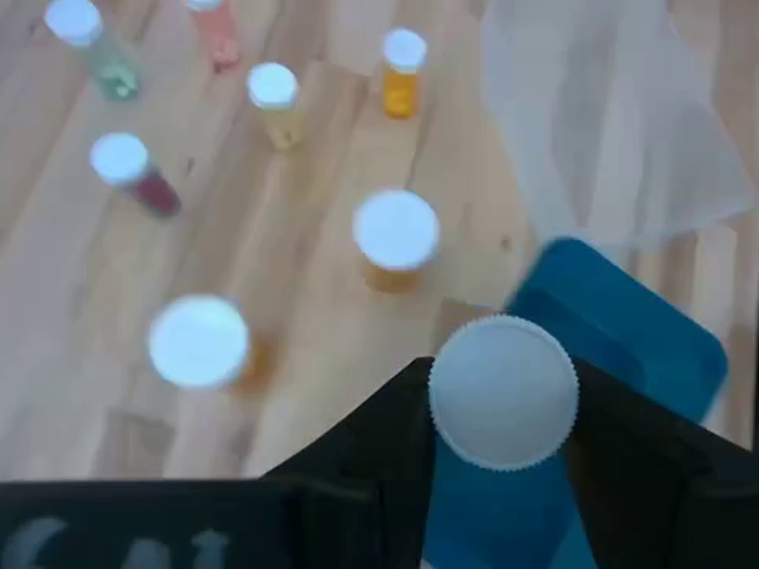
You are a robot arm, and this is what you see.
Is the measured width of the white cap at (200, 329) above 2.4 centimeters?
yes
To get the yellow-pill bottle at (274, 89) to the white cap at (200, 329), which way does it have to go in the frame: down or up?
down
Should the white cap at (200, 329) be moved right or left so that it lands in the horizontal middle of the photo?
right
